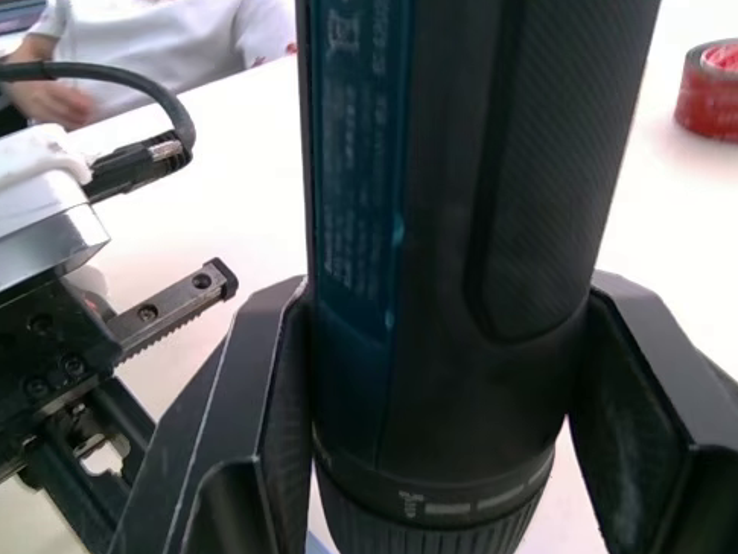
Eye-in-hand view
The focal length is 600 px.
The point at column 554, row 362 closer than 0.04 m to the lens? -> No
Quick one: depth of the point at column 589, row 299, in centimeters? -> I'd say 7.6 cm.
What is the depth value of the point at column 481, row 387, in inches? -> 2.7 in or so.
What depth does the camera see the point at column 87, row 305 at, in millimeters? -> The point at column 87, row 305 sits about 159 mm away.
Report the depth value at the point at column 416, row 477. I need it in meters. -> Roughly 0.076 m.
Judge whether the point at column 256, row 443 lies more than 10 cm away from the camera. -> No
